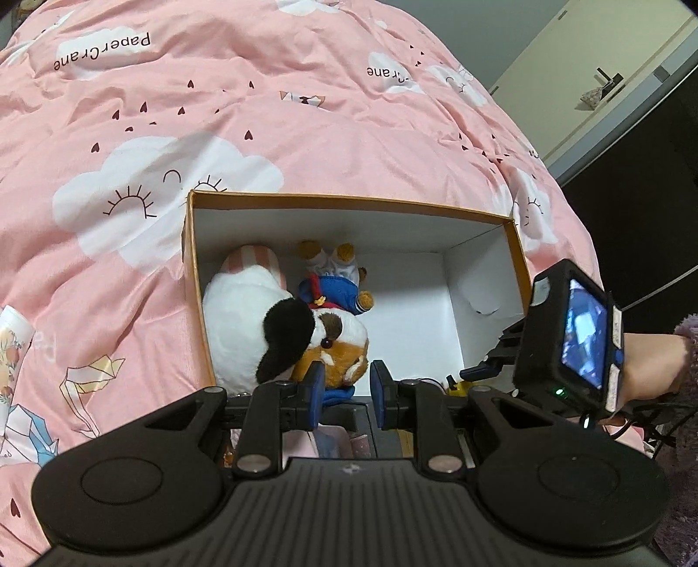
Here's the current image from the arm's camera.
If you measured from the camera, how much farther would the pink quilt located at (x=218, y=109) be than the surface at (x=90, y=261) in centimeters? Just the number.
Answer: 12.3
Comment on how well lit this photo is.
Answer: The scene is evenly lit, and the main objects are easy to make out.
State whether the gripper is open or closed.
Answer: It is open.
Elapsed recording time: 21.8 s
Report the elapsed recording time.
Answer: The elapsed recording time is 21.8 s.
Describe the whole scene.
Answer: An open box holding plush toys sits on pink bedding printed with clouds and little hearts. A black gripper reaches in from the bottom of the view, and at the right a person's arm is next to a black device with a lit screen. A pale door with a dark handle is visible in the upper right.
